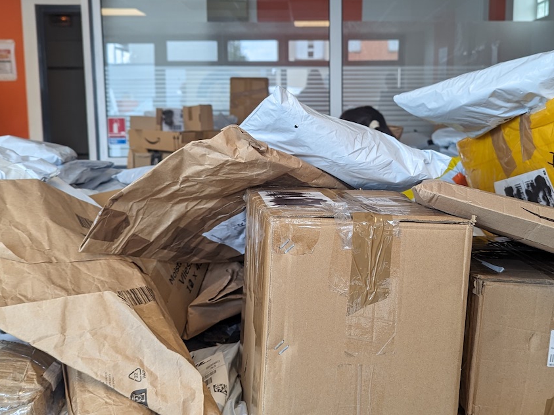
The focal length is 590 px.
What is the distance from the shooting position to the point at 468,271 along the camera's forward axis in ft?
2.94

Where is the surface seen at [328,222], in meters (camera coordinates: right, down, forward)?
(0.08, 0.02, 0.86)

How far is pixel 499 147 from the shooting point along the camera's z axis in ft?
4.17

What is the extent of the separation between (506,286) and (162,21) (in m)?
3.05

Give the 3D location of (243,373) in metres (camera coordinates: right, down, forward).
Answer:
(-0.06, 0.32, 1.15)

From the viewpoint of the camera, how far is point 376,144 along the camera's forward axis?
1.23m

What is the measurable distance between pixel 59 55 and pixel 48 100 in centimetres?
45

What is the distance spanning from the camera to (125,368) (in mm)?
969

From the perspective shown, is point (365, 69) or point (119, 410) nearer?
point (119, 410)

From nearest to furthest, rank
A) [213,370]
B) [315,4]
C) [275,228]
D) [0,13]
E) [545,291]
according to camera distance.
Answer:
1. [275,228]
2. [545,291]
3. [213,370]
4. [315,4]
5. [0,13]

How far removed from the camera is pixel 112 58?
3514 millimetres

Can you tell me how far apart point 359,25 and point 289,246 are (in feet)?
9.43

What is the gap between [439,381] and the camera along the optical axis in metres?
0.91

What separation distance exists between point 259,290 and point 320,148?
362mm

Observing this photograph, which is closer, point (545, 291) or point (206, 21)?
point (545, 291)

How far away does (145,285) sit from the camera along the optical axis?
1.14 meters

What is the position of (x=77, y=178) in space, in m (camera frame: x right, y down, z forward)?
(-0.59, -0.09, 1.83)

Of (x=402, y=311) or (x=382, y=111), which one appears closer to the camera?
(x=402, y=311)

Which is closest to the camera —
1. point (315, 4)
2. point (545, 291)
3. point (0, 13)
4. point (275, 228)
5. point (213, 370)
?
point (275, 228)

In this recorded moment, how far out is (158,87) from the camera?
3.61 meters

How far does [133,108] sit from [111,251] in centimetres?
260

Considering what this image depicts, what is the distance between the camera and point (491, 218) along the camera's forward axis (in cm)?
91

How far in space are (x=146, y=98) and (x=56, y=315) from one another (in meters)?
2.79
